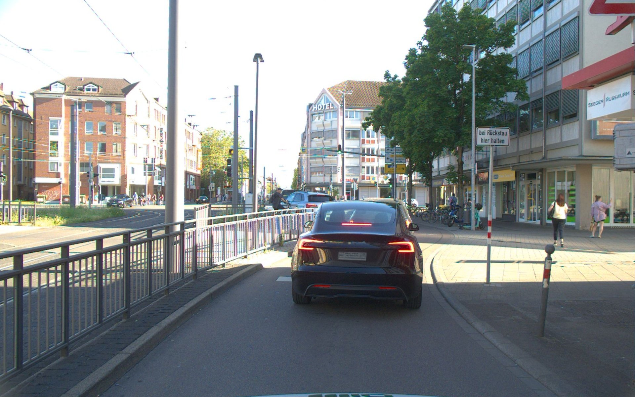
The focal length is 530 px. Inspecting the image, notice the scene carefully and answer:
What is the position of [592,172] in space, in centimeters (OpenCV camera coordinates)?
(1295, -104, 2559)

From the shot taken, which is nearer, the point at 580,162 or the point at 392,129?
the point at 580,162

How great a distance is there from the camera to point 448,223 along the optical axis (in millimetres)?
31226

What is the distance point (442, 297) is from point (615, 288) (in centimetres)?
292

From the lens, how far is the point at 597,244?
19003 mm

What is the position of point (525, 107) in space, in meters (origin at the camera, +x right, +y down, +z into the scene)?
(12.38, -5.15, 32.69)

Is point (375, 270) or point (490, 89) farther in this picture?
point (490, 89)

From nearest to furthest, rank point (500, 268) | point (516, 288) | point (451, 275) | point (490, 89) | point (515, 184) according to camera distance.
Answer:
point (516, 288) → point (451, 275) → point (500, 268) → point (490, 89) → point (515, 184)

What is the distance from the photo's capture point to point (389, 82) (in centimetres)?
4399

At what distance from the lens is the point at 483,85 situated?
27595 mm

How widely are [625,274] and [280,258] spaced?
23.6ft

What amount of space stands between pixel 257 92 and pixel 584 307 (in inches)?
334

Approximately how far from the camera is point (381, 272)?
6804mm

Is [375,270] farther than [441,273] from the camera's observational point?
No

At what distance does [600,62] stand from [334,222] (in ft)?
16.7

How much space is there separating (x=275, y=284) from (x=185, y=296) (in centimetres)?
219

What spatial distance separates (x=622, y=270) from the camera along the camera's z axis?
11222 millimetres

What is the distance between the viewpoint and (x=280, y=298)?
8028 millimetres

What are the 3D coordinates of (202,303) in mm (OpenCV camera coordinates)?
(-1603, 1373, 7096)

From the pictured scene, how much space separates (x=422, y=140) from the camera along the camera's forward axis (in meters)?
28.7

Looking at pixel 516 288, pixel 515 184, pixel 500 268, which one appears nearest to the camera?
pixel 516 288

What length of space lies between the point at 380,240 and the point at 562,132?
2405cm

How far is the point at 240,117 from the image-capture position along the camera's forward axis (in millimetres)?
31780
